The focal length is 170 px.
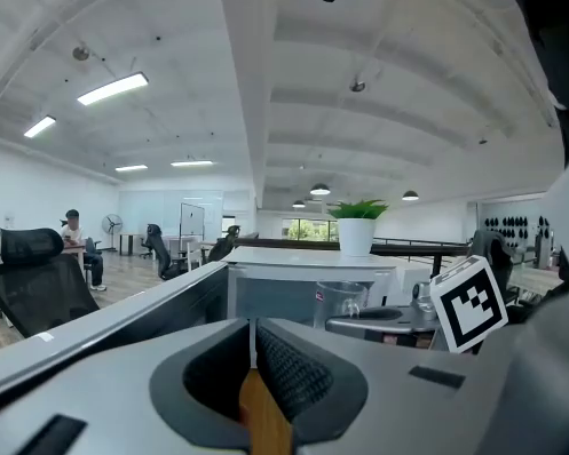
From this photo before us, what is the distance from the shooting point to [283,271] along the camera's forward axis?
32.3cm

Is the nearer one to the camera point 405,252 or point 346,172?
point 405,252

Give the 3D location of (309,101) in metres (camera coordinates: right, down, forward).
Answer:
(0.628, -2.737, 3.367)

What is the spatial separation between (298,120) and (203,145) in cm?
321.0

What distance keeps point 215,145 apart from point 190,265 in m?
4.546

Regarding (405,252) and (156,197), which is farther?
(156,197)

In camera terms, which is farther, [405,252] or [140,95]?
[140,95]

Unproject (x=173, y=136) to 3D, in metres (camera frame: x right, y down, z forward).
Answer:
(-3.252, -2.846, 4.264)

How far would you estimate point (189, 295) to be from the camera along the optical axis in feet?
0.519

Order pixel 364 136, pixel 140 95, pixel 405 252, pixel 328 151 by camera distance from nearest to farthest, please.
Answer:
pixel 405 252 < pixel 140 95 < pixel 364 136 < pixel 328 151

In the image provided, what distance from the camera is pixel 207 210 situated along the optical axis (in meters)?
5.596

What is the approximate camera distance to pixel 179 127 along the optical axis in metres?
3.895

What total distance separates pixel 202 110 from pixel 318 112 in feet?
9.012

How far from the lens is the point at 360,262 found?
0.390m

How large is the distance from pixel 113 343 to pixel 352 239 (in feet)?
1.648

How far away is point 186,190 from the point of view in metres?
5.413

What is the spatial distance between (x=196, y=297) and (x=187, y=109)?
4.749 m

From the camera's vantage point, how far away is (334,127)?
4295 mm

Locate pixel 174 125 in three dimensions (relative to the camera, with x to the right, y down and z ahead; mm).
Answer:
(-2856, -2857, 3737)

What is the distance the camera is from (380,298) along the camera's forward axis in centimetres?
35.2

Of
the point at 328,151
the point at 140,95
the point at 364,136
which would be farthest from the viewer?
the point at 328,151

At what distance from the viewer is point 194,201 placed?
17.985ft

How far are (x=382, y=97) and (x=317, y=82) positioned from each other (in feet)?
4.841
